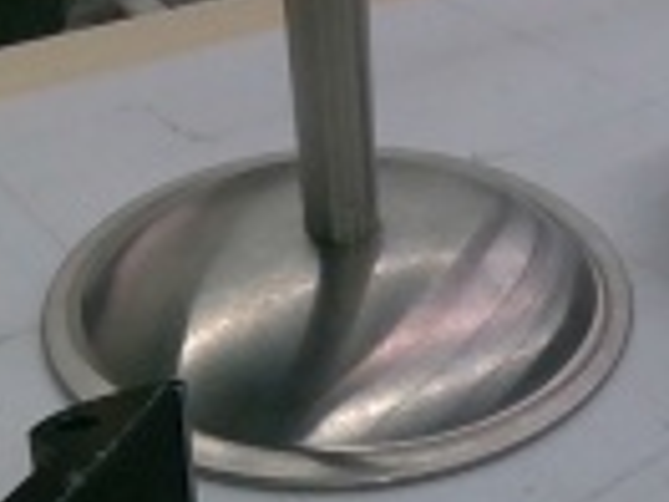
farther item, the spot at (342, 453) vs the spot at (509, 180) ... The spot at (509, 180).
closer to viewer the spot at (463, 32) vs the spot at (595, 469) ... The spot at (595, 469).
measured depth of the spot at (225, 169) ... 33.0cm.
